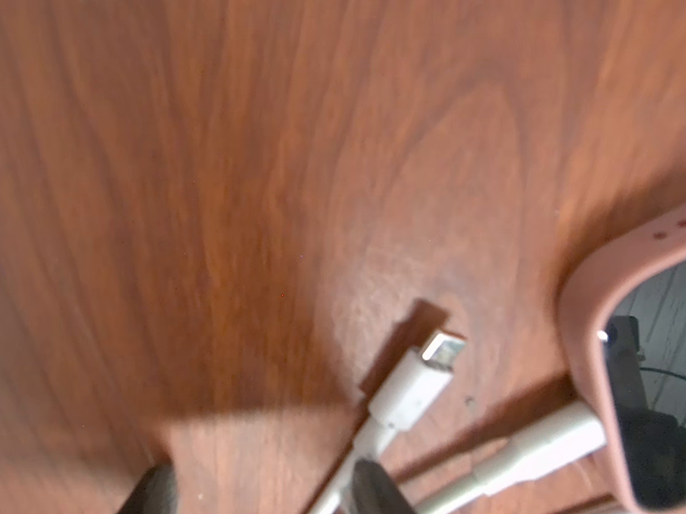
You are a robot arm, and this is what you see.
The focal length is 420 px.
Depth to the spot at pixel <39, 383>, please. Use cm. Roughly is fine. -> 8
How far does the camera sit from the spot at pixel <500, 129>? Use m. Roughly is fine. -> 0.08
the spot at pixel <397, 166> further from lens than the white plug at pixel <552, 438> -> No.
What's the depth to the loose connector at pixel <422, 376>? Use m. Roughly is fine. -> 0.09
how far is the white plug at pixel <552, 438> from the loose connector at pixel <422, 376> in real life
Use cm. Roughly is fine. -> 4
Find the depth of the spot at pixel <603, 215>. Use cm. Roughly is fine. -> 9
